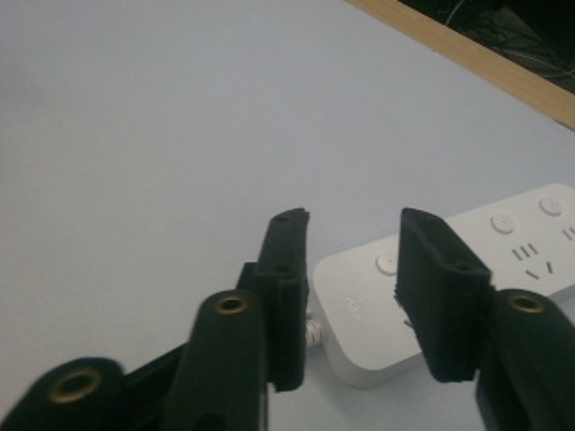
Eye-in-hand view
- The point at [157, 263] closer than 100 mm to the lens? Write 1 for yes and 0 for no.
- 0
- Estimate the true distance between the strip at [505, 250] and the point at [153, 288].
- About 211 mm.
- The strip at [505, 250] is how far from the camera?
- About 224 mm.
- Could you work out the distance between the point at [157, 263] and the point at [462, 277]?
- About 209 mm.
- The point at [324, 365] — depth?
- About 213 mm.
